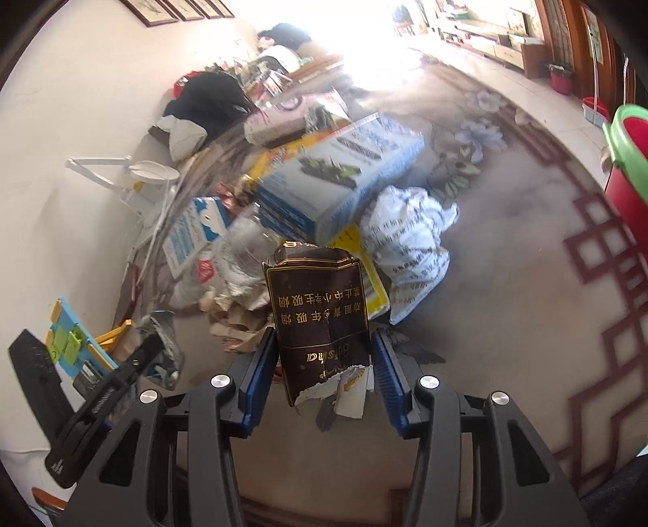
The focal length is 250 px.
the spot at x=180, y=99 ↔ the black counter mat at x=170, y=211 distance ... Not in view
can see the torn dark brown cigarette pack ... YES
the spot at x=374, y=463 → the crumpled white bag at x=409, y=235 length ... 14 centimeters
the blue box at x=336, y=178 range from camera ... 14 centimeters
